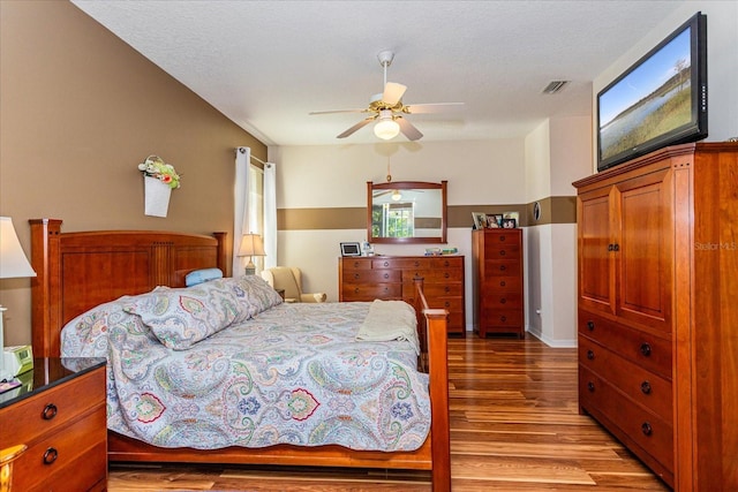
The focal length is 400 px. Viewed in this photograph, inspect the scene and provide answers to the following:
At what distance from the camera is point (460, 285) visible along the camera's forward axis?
5.12 m

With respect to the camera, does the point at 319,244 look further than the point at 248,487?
Yes

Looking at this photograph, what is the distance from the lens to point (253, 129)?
4879mm

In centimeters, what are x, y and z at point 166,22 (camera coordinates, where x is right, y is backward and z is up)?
(-128, -251, 141)

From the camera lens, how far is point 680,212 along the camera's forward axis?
5.86 feet

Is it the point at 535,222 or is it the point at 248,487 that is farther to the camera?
the point at 535,222

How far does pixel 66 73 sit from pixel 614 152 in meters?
3.48

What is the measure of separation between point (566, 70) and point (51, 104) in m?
3.63

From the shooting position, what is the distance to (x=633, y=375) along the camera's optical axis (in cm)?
216

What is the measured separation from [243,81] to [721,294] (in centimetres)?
351

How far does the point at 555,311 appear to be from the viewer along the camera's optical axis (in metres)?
4.64

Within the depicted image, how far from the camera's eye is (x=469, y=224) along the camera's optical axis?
5586mm

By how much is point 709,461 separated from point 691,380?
1.14ft

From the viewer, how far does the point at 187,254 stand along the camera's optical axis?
333 centimetres

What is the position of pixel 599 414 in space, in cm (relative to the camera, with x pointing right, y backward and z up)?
(148, -256, -109)

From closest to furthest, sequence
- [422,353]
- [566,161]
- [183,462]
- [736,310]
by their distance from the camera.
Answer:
[736,310], [183,462], [422,353], [566,161]

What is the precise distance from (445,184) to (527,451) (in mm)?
3773

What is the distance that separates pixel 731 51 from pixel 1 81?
3.64 m

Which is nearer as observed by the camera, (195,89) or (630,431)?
(630,431)

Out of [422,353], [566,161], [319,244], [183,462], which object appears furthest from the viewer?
[319,244]

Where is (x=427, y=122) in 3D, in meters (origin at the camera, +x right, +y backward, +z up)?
(0.68, -4.64, 1.44)

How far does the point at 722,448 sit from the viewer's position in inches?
67.9

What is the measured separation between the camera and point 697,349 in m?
1.74
